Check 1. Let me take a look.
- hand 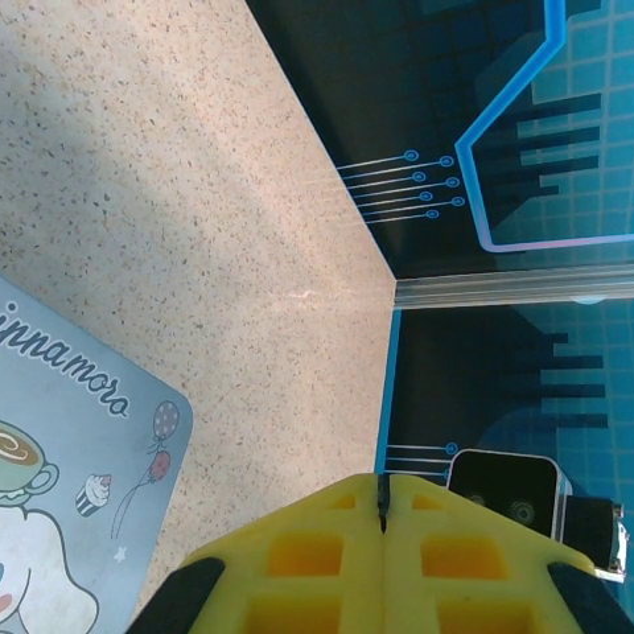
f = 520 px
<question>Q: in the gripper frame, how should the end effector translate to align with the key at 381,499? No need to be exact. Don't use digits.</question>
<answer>left by zero centimetres and up by one centimetre</answer>
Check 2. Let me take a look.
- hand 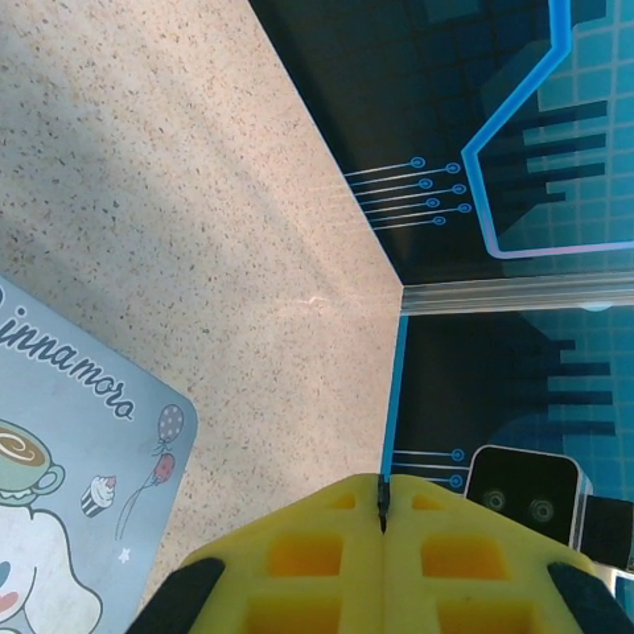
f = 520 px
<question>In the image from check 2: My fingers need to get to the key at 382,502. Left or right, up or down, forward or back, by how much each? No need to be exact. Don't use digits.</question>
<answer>left by zero centimetres, up by one centimetre and back by one centimetre</answer>
